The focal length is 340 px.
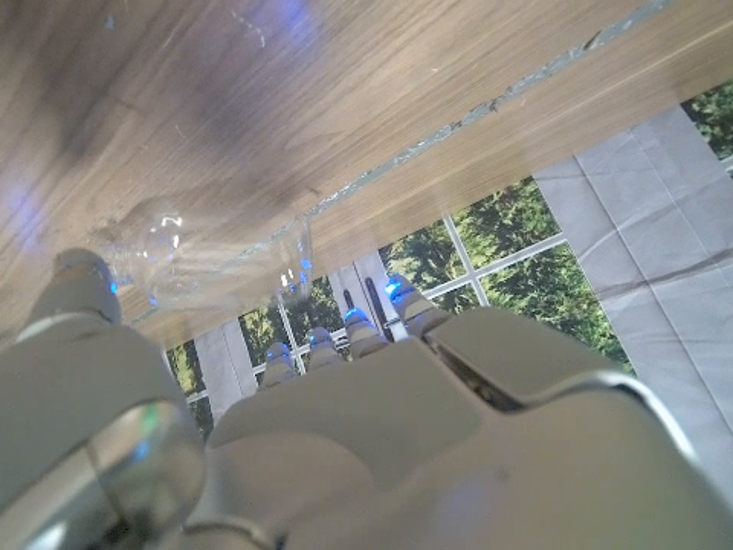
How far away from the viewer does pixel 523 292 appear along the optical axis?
1.614 feet

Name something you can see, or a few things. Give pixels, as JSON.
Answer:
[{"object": "bottle", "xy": [197, 251]}]

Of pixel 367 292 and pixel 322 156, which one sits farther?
pixel 367 292

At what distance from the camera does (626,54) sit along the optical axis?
277 mm

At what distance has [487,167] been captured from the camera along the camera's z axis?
39.2 cm

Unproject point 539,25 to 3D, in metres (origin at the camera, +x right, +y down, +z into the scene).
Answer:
(0.090, -0.122, 0.203)

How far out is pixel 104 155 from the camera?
5.78 inches

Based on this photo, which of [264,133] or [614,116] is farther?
[614,116]

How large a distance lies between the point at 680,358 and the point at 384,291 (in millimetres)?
342

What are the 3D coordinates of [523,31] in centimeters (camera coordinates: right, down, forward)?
(8.1, -11.9, 20.2)

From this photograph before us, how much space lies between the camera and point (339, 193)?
296mm

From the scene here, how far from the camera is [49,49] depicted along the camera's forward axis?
3.88 inches

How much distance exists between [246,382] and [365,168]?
1.770ft

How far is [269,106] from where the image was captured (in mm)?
167

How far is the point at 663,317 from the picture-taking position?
0.442 metres

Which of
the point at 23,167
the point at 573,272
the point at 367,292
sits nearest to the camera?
the point at 23,167

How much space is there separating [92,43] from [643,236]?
53.4 cm

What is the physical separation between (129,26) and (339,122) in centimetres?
11.9
